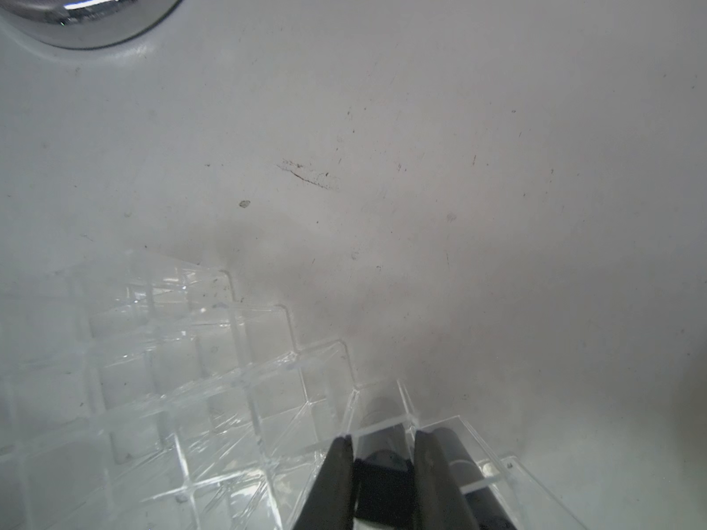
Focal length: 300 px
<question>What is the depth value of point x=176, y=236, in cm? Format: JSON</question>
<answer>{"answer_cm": 18.5}</answer>
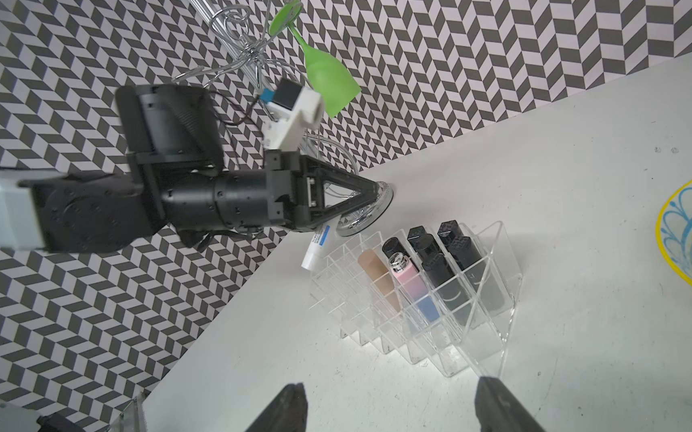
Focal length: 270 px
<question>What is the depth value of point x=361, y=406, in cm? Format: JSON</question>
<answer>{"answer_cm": 24.5}</answer>
